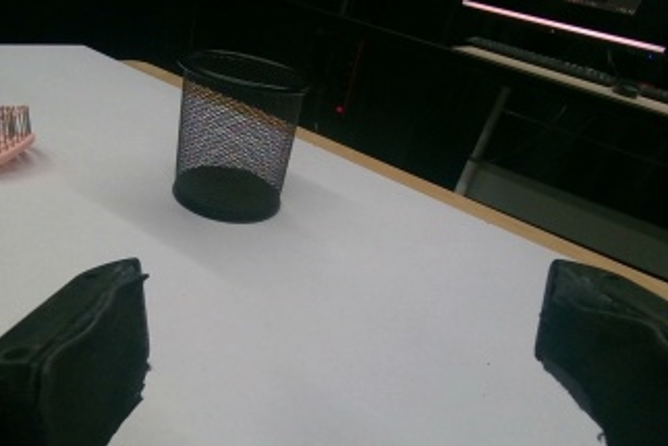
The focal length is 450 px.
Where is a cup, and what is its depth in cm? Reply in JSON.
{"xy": [237, 133], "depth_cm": 28.8}
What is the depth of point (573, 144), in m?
1.557
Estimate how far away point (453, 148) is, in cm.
170.4
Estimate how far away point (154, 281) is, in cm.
25.0
